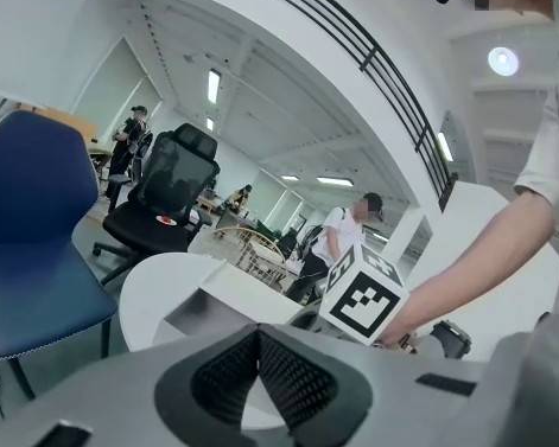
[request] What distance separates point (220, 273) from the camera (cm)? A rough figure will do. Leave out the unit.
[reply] 34
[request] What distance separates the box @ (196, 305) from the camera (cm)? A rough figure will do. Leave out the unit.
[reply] 29
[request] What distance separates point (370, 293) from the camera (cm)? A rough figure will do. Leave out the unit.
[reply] 15
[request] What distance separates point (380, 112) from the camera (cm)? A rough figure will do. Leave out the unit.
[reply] 187
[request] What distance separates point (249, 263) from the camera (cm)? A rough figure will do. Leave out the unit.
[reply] 197
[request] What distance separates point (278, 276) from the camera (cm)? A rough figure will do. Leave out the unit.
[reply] 234
